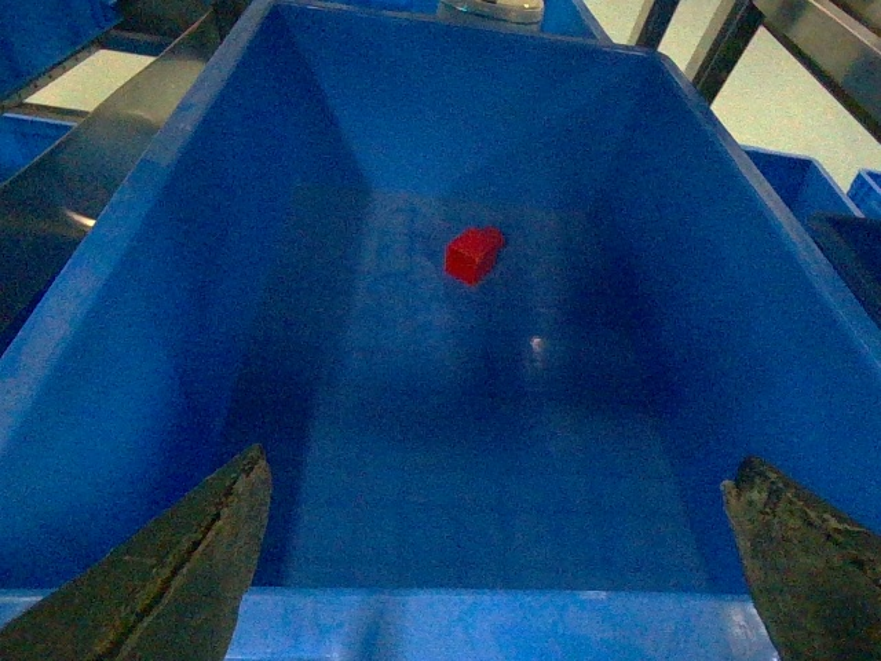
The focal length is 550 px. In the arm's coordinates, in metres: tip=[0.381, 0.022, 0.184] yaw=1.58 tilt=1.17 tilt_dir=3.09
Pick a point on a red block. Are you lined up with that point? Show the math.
Red block: pixel (475, 254)
Going straight down, the gripper lands at: (409, 649)
Error right in the image: about 0.041 m
Error up in the image: about 0.306 m
Image right, in the arm's axes = (cos(yaw), sin(yaw)) = (cos(1.58), sin(1.58)) = (-0.009, 1.000)
Image up, in the arm's axes = (-sin(yaw), cos(yaw)) = (-1.000, -0.009)
Move = error right * image right + error up * image up = 0.041 * (-0.009, 1.000) + 0.306 * (-1.000, -0.009) = (-0.306, 0.038) m
Goal = tip + move = (0.381, 0.022) + (-0.306, 0.038) = (0.075, 0.060) m
Length of the move = sqrt((-0.306)^2 + 0.038^2) = 0.308 m
Lined up (within 0.02 m)? 0.308 >= 0.02, so no
